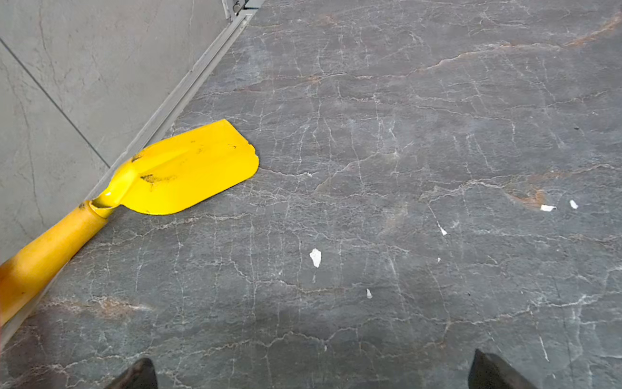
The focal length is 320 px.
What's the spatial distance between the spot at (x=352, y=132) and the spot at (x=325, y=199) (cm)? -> Roughly 5.8 centimetres in a straight line.
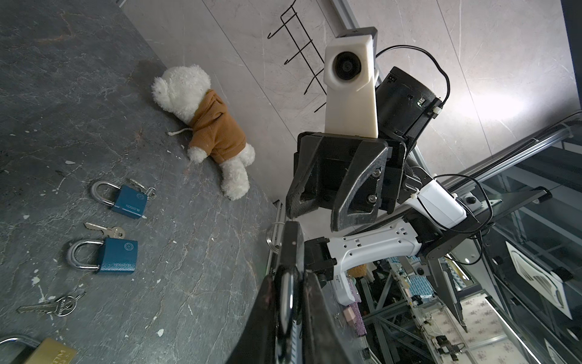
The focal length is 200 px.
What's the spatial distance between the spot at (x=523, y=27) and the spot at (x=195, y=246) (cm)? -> Roughly 94.3 centimetres in a straight line.
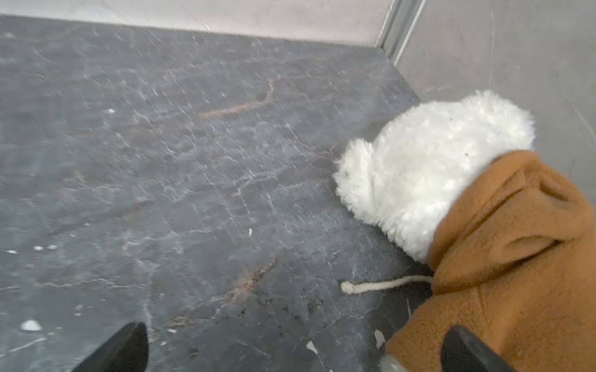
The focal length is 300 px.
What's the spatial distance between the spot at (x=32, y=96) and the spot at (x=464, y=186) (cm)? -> Roughly 36.8 centimetres in a straight line.
